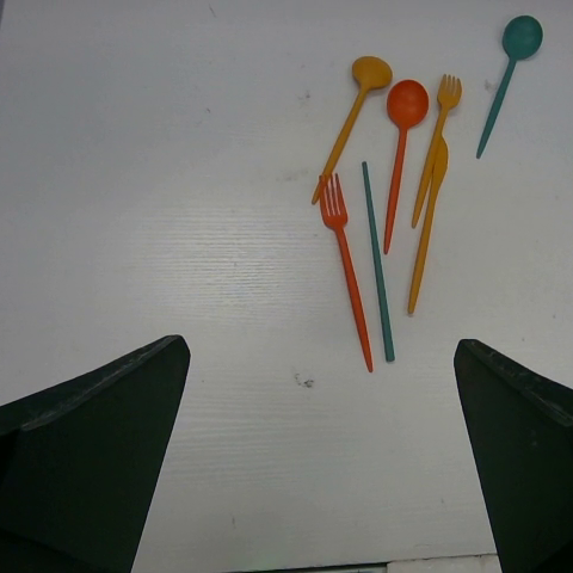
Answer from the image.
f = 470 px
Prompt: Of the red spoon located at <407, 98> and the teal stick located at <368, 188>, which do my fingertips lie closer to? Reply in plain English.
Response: Of the red spoon located at <407, 98> and the teal stick located at <368, 188>, the manipulator's fingertips sit nearer to the teal stick.

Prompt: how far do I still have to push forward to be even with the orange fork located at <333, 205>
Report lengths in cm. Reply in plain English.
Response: In the pointing direction, the distance still to close between the jaws and the orange fork located at <333, 205> is 24.7 cm.

